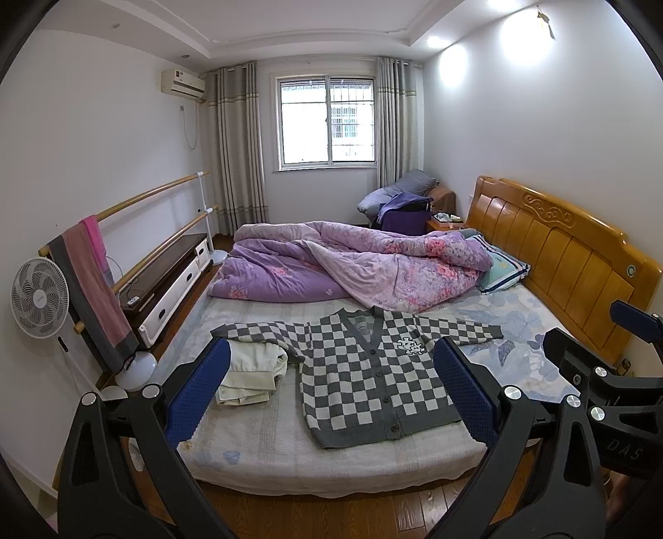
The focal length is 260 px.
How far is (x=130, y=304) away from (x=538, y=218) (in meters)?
2.884

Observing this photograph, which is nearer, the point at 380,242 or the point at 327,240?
the point at 380,242

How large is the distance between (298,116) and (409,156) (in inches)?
68.73

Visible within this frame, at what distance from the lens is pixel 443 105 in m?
2.502

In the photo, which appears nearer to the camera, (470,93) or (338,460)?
(338,460)

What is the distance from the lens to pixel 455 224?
94.80 inches

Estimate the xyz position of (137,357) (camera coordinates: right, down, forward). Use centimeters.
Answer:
(-141.6, 66.1, 135.3)

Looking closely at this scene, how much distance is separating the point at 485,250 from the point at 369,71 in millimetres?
3151

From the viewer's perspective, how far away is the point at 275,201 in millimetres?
3635

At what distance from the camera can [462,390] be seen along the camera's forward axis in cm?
9.1

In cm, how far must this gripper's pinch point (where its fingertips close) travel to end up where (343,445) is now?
73.5

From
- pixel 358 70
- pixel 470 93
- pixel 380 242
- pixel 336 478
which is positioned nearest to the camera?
pixel 336 478

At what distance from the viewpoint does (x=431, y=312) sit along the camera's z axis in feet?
4.064

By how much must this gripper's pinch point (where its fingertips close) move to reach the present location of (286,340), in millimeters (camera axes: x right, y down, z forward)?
(-183, 266, 857)

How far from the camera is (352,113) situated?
10.792 feet

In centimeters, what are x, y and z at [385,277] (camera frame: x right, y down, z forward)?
(28.8, 5.8, 134.6)

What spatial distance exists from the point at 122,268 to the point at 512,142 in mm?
3413

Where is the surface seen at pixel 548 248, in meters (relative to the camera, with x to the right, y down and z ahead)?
(1.332, -0.108, 1.136)

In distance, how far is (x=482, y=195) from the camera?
6.246 feet

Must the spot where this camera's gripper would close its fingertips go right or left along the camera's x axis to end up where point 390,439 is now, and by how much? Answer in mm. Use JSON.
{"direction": "right", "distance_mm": 187}

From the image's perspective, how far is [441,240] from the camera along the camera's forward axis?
1373 millimetres

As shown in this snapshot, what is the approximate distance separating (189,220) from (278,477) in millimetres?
3141

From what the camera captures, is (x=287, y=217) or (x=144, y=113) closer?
(x=144, y=113)

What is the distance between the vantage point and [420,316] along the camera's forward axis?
1.221 m

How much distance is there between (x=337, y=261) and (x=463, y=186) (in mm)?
1945

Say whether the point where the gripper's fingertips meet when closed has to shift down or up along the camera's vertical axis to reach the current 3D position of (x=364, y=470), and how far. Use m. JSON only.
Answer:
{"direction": "down", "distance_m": 0.580}

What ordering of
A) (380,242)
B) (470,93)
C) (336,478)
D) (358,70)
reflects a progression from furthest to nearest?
(358,70), (470,93), (380,242), (336,478)
